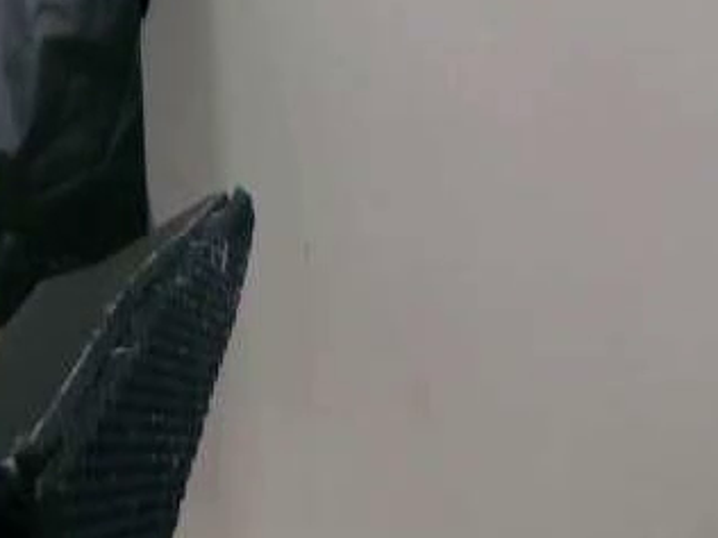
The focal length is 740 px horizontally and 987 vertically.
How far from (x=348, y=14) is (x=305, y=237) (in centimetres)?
14.8

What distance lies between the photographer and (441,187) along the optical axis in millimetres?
644

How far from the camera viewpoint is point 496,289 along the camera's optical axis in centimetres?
65.4

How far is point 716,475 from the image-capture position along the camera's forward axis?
0.676m

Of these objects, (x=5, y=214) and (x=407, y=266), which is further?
(x=407, y=266)

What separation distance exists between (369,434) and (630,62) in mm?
344

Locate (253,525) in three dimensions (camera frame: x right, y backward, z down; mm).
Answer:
(-88, -671, 166)

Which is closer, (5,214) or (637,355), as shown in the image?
(5,214)

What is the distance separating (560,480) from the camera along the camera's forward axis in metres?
0.673

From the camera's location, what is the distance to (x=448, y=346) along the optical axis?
65.8 centimetres

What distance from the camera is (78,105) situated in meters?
0.510

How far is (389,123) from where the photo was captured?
638mm

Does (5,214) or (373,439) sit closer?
(5,214)

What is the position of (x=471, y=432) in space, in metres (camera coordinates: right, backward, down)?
(0.103, -0.666, 0.110)

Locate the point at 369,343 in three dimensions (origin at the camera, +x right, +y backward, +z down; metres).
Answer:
(0.011, -0.657, 0.048)

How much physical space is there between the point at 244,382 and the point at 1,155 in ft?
0.764

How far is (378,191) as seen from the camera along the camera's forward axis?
2.113ft

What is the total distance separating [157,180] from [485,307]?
0.949 ft

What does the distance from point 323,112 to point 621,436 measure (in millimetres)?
353

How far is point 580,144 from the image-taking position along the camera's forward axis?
642mm

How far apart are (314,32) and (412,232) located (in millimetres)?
153
